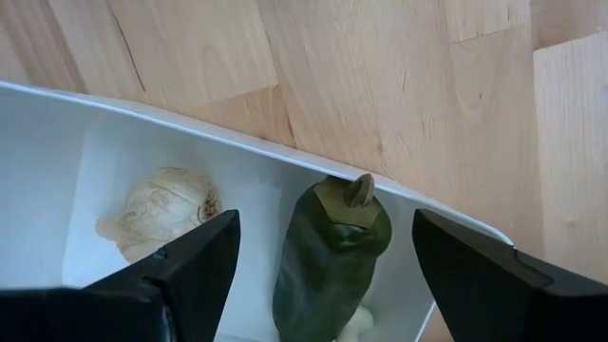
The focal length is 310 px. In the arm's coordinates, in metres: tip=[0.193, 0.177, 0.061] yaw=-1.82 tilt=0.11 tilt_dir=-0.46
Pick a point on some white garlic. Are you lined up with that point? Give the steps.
White garlic: at (157, 216)
Going straight down, the gripper lands at: (333, 223)
Error right in the image ~ -0.069 m
Error up in the image ~ -0.002 m
Image right, in the arm's axes = (cos(yaw), sin(yaw)) = (cos(-1.82), sin(-1.82)) = (-0.247, -0.969)
Image up, in the arm's axes = (-sin(yaw), cos(yaw)) = (0.969, -0.247)
Move = error right * image right + error up * image up = -0.069 * (-0.247, -0.969) + (-0.002) * (0.969, -0.247) = (0.015, 0.067) m
Goal = tip + move = (0.193, 0.177) + (0.015, 0.067) = (0.208, 0.244) m
Length of the move = sqrt(0.015**2 + 0.067**2) = 0.069 m
Lined up (within 0.02 m)? 0.069 >= 0.02, so no
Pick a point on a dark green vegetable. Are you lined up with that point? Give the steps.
Dark green vegetable: at (332, 256)
Going straight down, the gripper lands at: (333, 223)
Error right in the image ~ 0.001 m
Error up in the image ~ -0.014 m
Image right, in the arm's axes = (cos(yaw), sin(yaw)) = (cos(-1.82), sin(-1.82)) = (-0.247, -0.969)
Image up, in the arm's axes = (-sin(yaw), cos(yaw)) = (0.969, -0.247)
Move = error right * image right + error up * image up = 0.001 * (-0.247, -0.969) + (-0.014) * (0.969, -0.247) = (-0.014, 0.002) m
Goal = tip + move = (0.193, 0.177) + (-0.014, 0.002) = (0.179, 0.179) m
Length of the move = sqrt((-0.014)**2 + 0.002**2) = 0.014 m
Lined up (within 0.02 m)? 0.014 < 0.02, so yes
